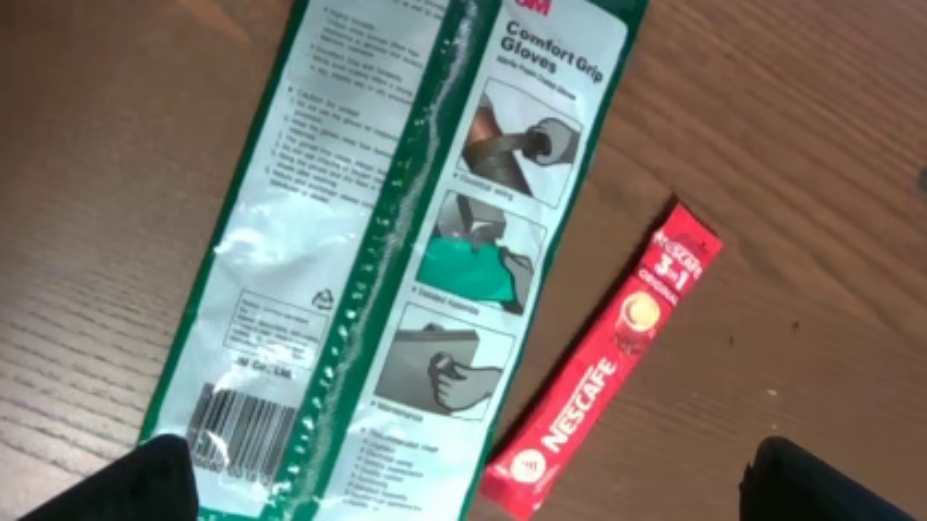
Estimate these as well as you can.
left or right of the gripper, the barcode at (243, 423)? Left.
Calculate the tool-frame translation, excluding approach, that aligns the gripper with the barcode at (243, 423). 8 cm to the left, then 11 cm down.
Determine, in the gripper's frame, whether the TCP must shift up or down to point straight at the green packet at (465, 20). Up.
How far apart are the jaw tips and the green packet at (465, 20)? 22 cm.
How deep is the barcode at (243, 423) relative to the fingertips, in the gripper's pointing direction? 14 cm.
